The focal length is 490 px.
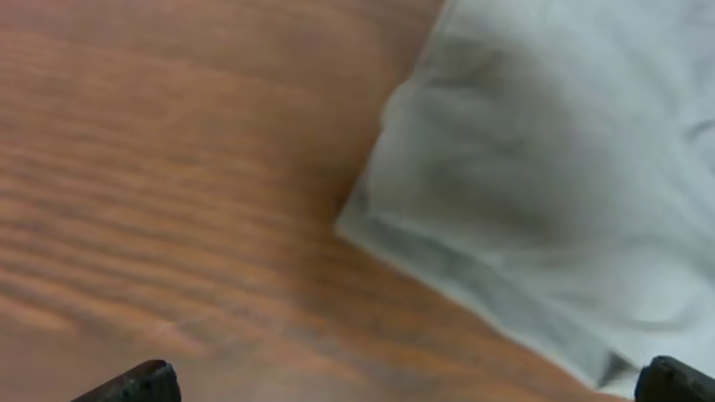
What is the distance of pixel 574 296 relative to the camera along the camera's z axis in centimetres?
23.5

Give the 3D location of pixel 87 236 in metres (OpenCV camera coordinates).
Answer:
(-0.128, 0.017, 0.246)

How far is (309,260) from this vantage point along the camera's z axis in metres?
0.24

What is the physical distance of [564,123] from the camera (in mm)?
263

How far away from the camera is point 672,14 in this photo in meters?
0.28

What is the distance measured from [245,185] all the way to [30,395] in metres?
0.13

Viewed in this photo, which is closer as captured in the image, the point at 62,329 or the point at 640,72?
the point at 62,329

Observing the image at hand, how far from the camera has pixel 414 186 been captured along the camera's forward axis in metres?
0.25

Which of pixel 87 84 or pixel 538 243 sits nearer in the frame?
pixel 538 243

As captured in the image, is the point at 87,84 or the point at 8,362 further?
the point at 87,84

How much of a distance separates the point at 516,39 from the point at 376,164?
0.11 m

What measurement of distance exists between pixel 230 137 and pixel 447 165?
0.374ft

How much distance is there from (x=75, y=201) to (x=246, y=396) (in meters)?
0.13

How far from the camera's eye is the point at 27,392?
0.23 metres

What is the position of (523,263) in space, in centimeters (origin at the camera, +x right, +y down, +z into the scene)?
(8.5, 3.2, 24.1)

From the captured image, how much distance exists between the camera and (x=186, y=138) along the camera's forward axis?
26.0cm

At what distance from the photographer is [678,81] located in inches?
10.66

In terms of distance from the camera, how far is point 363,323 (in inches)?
9.17

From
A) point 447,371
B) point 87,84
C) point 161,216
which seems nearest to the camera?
point 447,371

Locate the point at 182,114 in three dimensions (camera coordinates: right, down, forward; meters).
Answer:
(-0.090, -0.045, 0.264)

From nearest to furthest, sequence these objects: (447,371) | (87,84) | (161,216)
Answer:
1. (447,371)
2. (161,216)
3. (87,84)

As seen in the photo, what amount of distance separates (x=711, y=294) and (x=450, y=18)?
0.21 meters

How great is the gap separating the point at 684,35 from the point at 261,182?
267 millimetres
